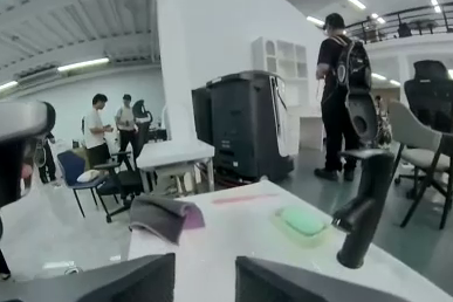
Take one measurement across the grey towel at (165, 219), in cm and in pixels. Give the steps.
Actual size ≈ 16.1 cm
Endpoints: (130, 214), (203, 226)
Apparent size = sqrt((203 - 130)^2 + (226 - 214)^2) = 74 px
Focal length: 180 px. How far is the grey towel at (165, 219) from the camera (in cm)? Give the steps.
Distance = focal length * actual size / apparent size = 180 * 16.1 / 74 = 39.2 cm
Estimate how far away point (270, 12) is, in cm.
234.0
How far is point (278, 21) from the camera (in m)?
2.416
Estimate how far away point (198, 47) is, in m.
2.120
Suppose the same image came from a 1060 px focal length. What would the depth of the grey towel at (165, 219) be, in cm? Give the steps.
Distance = focal length * actual size / apparent size = 1060 * 16.1 / 74 = 230.6 cm
